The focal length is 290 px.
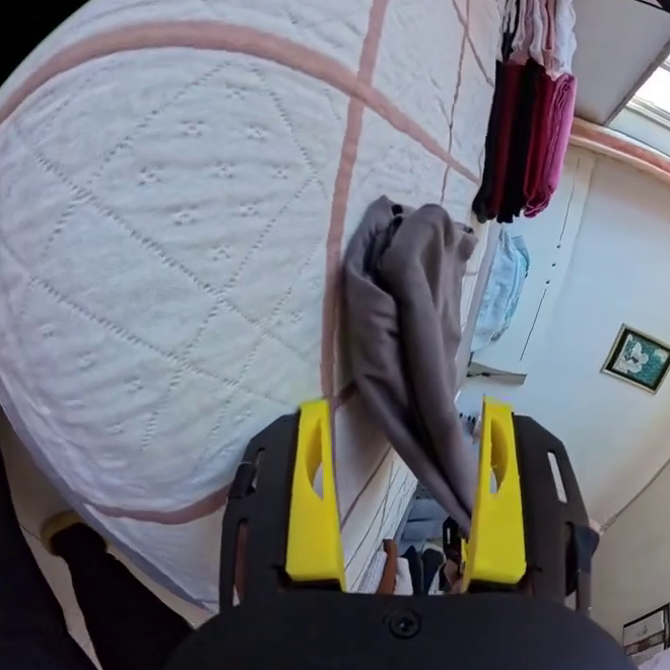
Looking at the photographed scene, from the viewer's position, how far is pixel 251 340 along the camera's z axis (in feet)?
0.403

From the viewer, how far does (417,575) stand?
58.5cm

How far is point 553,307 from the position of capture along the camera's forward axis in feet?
5.807

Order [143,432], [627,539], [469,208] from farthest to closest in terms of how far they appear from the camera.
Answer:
1. [627,539]
2. [469,208]
3. [143,432]

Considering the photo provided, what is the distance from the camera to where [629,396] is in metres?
1.516

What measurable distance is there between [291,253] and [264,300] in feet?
0.079

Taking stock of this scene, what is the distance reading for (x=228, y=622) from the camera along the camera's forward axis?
0.122 ft

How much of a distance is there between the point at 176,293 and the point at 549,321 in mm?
2419

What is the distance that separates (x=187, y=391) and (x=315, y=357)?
0.077 m

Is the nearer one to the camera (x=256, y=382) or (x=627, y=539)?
(x=256, y=382)

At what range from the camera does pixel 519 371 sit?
202.8 centimetres

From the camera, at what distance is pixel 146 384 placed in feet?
0.297

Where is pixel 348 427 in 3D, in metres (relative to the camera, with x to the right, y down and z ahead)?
(0.010, 0.075, 0.224)

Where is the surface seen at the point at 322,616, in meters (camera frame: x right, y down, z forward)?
(-0.006, 0.053, 0.037)

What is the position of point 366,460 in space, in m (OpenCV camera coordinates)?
(0.033, 0.137, 0.293)

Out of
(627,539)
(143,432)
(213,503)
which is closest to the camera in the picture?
(143,432)

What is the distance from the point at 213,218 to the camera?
0.093 m

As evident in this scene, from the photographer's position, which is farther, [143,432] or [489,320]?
[489,320]

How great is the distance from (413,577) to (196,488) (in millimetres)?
819

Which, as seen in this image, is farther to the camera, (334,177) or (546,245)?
(546,245)

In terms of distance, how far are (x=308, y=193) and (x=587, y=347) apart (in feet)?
8.295

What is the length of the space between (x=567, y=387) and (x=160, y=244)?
270.0cm

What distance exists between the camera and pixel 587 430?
1.802 m
